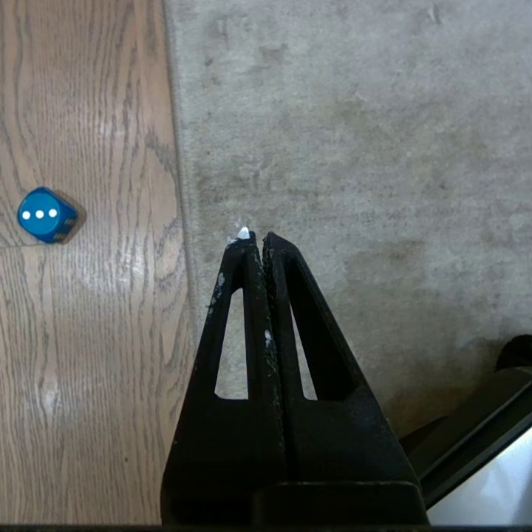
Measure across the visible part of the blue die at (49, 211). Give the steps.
True span ≈ 5.1 cm
Edge pixels: (32, 234), (60, 197)
Span in pixels = √((60 − 32)² + (234 − 197)²) = 46 px
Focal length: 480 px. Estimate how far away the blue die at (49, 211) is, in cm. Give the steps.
Distance = focal length × true span / span in pixels = 480 × 5.1 / 46 = 53.2 cm
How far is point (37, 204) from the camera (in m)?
0.52
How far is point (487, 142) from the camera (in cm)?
55.8
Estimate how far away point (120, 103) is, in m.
0.57
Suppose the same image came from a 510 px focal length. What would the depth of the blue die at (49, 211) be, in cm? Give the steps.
Distance = focal length × true span / span in pixels = 510 × 5.1 / 46 = 56.5 cm
